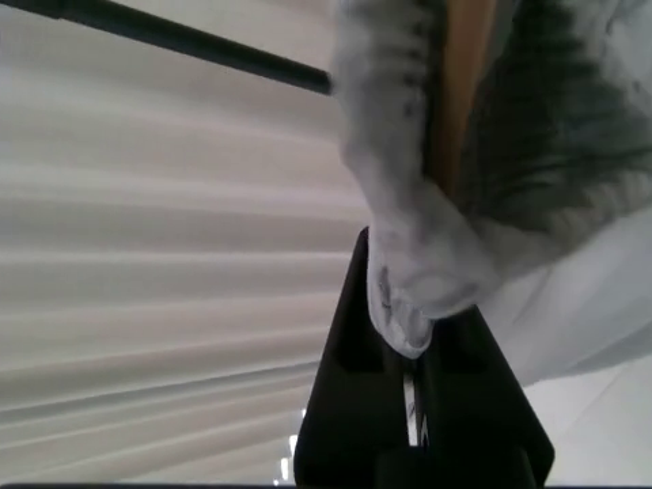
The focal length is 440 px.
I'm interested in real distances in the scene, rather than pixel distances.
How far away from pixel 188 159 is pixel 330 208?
1.543 feet

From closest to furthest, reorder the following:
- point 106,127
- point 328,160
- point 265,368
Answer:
1. point 106,127
2. point 328,160
3. point 265,368

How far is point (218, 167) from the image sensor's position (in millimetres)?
1117

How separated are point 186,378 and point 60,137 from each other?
0.861 m

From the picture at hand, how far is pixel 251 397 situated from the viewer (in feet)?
5.592

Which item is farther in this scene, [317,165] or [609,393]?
[317,165]

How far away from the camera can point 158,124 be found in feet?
3.253

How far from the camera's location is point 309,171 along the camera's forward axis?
124.9 centimetres

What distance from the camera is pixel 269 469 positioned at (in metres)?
2.118

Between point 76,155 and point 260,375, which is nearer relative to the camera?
point 76,155

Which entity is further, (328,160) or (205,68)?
(328,160)

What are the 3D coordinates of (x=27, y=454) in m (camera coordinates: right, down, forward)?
(-0.862, 0.611, 1.333)

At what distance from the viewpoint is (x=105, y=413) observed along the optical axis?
4.524 feet

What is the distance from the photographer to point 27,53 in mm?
803

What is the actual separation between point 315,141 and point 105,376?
901 millimetres

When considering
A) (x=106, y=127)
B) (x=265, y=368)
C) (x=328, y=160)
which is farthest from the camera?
(x=265, y=368)

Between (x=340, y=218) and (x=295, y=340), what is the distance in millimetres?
514

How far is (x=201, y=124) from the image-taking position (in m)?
1.031

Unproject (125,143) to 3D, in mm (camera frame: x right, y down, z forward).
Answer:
(-430, -219, 984)

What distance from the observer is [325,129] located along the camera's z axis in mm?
1172

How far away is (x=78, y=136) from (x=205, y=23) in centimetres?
34.5

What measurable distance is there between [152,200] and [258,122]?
31.6cm

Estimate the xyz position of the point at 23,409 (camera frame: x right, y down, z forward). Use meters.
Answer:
(-0.814, 0.448, 1.243)
